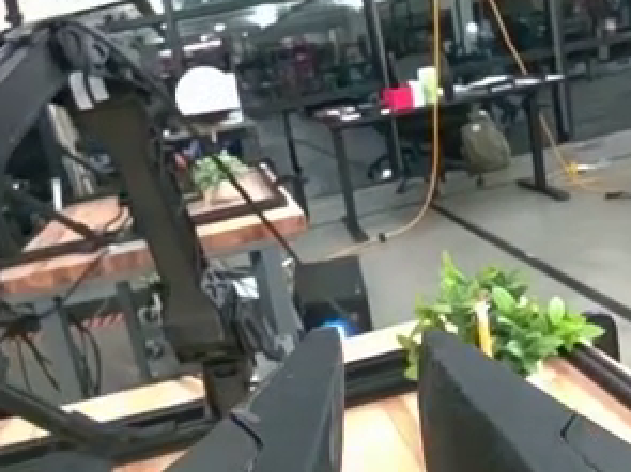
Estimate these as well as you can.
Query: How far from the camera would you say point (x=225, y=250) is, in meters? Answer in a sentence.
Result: The camera sees point (x=225, y=250) at a depth of 1.68 meters.
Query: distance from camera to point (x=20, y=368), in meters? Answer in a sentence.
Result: The z-distance from the camera to point (x=20, y=368) is 1.86 meters.
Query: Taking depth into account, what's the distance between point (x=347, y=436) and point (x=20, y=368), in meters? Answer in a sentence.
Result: The segment joining point (x=347, y=436) and point (x=20, y=368) has a length of 1.43 meters.
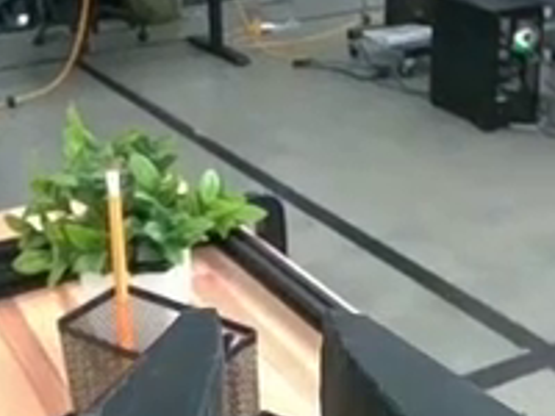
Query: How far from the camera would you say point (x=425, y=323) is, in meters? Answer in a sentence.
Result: The camera sees point (x=425, y=323) at a depth of 2.33 meters.
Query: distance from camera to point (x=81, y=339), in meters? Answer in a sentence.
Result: The z-distance from the camera to point (x=81, y=339) is 0.50 meters.
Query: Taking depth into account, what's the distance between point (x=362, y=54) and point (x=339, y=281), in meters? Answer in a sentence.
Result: The segment joining point (x=362, y=54) and point (x=339, y=281) has a length of 2.10 meters.
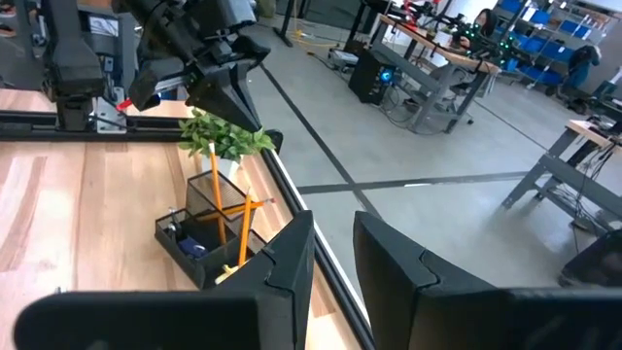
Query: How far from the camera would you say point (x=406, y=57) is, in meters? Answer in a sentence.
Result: The camera sees point (x=406, y=57) at a depth of 3.56 meters.
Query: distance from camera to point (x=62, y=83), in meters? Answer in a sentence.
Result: The z-distance from the camera to point (x=62, y=83) is 0.52 meters.
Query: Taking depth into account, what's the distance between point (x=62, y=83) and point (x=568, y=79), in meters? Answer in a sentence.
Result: The segment joining point (x=62, y=83) and point (x=568, y=79) has a length of 7.53 meters.
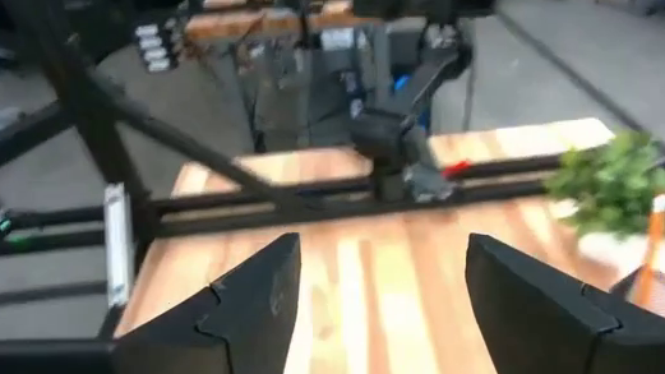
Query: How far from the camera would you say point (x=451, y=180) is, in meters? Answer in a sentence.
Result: The camera sees point (x=451, y=180) at a depth of 0.62 meters.
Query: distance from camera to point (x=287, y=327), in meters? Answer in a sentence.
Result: The z-distance from the camera to point (x=287, y=327) is 0.09 meters.
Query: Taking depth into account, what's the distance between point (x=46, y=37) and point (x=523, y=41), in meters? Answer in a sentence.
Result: The segment joining point (x=46, y=37) and point (x=523, y=41) has a length of 3.33 meters.
